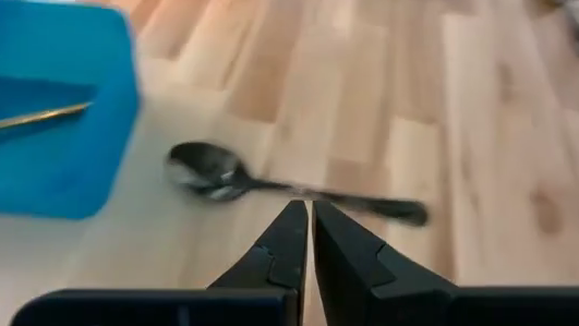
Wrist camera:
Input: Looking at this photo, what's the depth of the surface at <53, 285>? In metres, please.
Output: 0.195 metres
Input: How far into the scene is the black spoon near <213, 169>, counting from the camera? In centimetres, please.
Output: 22.5 centimetres
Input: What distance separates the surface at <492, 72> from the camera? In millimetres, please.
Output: 309 millimetres
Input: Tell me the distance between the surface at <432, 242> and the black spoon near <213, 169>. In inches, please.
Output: 5.8 inches
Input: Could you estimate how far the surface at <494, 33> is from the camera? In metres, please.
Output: 0.335 metres
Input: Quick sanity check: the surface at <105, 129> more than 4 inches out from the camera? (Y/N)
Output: Y
